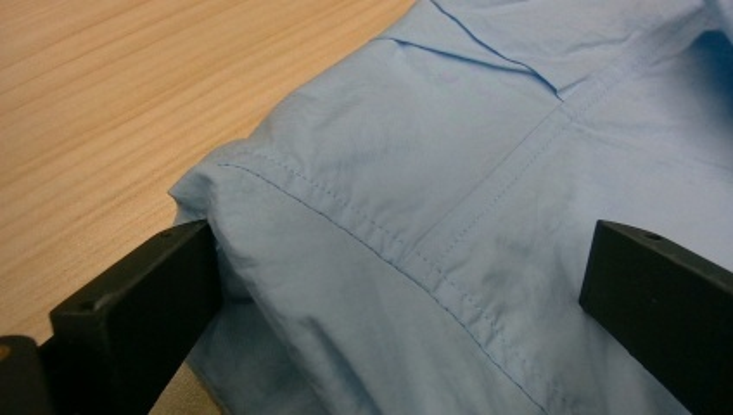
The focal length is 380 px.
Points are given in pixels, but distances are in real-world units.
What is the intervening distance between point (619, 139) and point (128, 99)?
0.16 metres

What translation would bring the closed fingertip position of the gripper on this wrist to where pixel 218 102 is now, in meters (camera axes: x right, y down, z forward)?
(-0.060, -0.043, 0.013)

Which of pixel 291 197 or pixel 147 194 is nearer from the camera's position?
pixel 291 197

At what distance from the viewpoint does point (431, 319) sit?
0.259 ft

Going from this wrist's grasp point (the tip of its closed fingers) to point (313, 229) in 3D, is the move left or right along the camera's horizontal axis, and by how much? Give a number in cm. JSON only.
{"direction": "left", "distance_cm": 2.1}

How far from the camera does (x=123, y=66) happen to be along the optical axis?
0.14 metres

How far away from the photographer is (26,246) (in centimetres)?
10.3

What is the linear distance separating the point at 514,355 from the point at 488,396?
0.035ft

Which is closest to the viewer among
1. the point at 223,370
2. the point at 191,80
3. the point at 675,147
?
the point at 223,370

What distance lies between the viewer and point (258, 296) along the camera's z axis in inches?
2.83

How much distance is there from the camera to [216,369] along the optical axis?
0.08 metres

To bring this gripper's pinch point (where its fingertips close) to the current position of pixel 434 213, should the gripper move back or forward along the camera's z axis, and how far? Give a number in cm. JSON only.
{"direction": "back", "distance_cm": 2.3}

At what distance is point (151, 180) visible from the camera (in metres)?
0.11

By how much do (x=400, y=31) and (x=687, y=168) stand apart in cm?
9.1

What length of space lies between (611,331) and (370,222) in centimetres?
5.5

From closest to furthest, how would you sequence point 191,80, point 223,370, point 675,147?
point 223,370 → point 675,147 → point 191,80

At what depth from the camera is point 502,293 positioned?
8.4cm

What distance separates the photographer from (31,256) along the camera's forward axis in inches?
4.00

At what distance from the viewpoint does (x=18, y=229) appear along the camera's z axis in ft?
0.35

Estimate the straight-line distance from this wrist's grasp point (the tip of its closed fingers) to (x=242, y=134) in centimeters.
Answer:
5.9

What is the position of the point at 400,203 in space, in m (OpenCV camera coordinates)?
(0.008, -0.001, 0.090)

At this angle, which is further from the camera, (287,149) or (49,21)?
(49,21)

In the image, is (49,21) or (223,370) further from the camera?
(49,21)

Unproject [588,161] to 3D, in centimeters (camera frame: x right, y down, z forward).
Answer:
(6.1, -1.3, 10.2)

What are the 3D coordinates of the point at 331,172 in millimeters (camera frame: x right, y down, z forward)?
(-8, -8, 89)

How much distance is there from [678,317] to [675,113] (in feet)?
0.26

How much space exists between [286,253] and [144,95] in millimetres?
93
